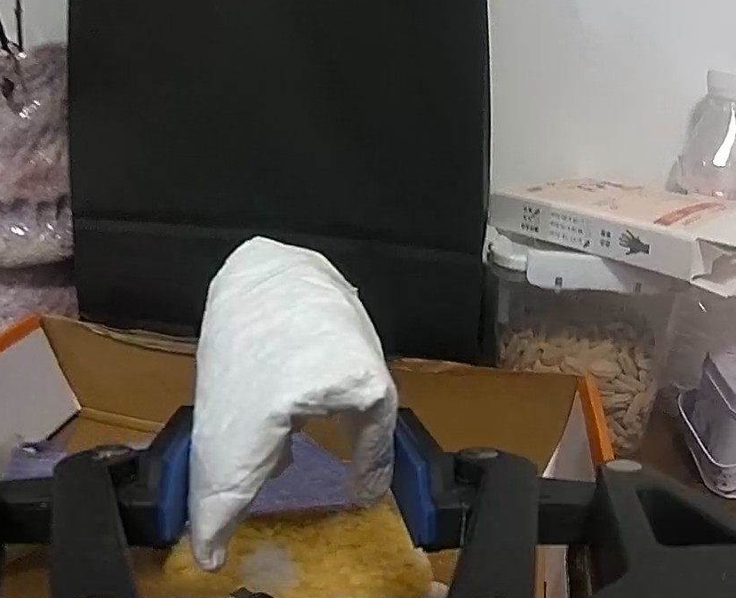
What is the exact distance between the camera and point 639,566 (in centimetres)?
6.6

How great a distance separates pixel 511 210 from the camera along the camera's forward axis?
35.2cm

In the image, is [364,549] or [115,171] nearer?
[364,549]

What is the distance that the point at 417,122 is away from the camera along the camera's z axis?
309 mm

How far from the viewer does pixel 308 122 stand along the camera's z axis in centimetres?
32.7

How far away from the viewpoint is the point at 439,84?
299mm

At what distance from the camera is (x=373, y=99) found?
31.2 centimetres

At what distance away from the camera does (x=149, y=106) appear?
0.35 metres

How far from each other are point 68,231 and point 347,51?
221 mm

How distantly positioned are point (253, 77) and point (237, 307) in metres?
0.23

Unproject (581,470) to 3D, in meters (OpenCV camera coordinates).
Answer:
(0.097, 0.077, 0.280)

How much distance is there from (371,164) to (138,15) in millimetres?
160

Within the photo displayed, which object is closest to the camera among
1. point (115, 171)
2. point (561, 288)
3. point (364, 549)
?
point (364, 549)

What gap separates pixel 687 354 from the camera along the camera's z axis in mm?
380

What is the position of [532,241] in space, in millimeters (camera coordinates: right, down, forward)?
(88, -30, 344)

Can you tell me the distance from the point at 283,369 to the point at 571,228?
0.24m

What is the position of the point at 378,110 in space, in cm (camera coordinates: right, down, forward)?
(0.6, -9.1, 31.3)

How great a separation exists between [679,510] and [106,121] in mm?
365

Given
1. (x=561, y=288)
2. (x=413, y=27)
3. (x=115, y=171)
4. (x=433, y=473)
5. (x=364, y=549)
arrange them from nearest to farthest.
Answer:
(x=433, y=473)
(x=364, y=549)
(x=413, y=27)
(x=561, y=288)
(x=115, y=171)

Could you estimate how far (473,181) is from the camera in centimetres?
31.0

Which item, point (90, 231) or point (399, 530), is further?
point (90, 231)

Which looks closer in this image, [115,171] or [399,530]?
[399,530]

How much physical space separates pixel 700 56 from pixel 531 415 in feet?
0.84
